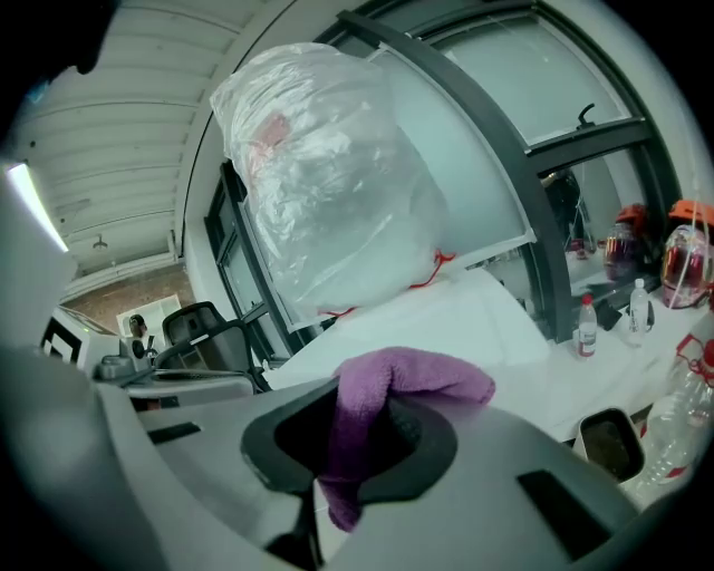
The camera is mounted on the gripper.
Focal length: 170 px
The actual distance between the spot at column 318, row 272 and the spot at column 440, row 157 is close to 737 millimeters.
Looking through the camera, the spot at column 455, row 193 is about 556 millimeters away.
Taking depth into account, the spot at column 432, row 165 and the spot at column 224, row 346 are 1280 millimeters apart.
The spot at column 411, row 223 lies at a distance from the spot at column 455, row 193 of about 620 millimeters.
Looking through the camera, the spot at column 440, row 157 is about 537 millimeters away.
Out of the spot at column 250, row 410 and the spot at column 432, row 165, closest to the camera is the spot at column 250, row 410.
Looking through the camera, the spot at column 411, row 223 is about 147 millimeters away.
